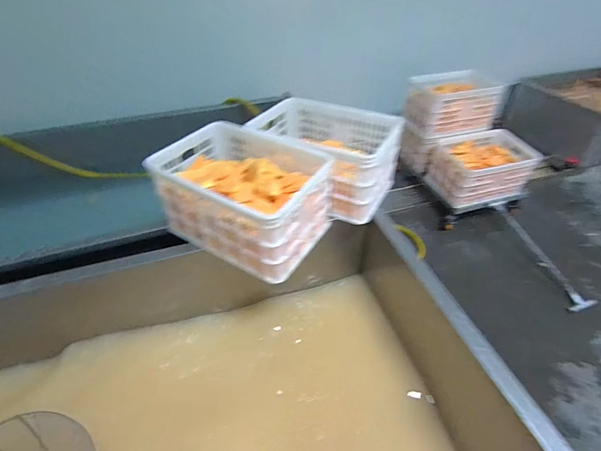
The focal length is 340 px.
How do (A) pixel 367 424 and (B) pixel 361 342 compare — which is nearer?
(A) pixel 367 424

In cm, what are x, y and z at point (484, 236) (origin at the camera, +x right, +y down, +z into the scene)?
(104.0, 5.9, 188.4)

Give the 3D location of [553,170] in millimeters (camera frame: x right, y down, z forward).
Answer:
(1769, -388, 2321)

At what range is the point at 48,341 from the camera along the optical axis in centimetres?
117.1

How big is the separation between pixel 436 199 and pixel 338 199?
1177 mm

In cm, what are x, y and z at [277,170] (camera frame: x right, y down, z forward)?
(-7.6, -18.7, 114.0)

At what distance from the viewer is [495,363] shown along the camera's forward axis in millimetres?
822

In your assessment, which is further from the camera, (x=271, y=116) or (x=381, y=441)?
(x=271, y=116)

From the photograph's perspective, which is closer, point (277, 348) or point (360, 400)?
point (360, 400)

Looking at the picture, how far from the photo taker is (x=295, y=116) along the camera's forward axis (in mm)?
1455

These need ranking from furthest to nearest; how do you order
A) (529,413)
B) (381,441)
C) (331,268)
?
(331,268) > (381,441) > (529,413)

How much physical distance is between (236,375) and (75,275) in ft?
2.027

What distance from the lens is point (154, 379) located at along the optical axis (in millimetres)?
1145

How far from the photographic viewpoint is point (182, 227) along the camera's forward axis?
1138 mm

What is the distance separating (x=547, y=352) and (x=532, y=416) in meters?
1.217

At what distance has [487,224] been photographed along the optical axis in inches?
73.77

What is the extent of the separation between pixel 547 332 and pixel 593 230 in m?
0.739

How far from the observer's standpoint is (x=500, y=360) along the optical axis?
2.723ft

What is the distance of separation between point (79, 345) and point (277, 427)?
0.759 metres

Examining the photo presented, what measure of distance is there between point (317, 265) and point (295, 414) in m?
0.589

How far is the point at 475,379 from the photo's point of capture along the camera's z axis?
997 millimetres

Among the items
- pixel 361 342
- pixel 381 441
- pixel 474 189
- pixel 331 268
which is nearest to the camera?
pixel 381 441

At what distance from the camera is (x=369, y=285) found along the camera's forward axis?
1.403 meters
